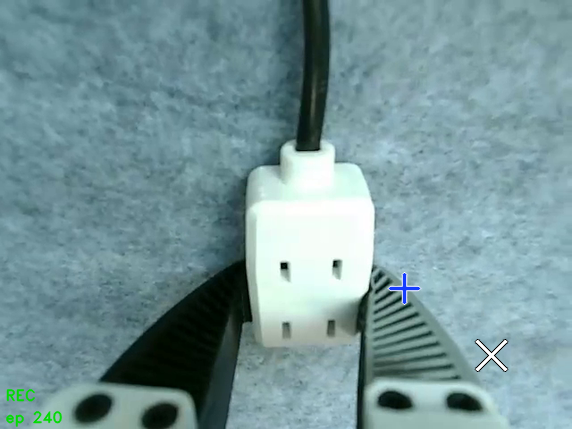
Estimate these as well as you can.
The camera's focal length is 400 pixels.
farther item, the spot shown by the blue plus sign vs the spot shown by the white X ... the spot shown by the white X
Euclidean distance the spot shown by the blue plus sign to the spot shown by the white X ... 3.4 in
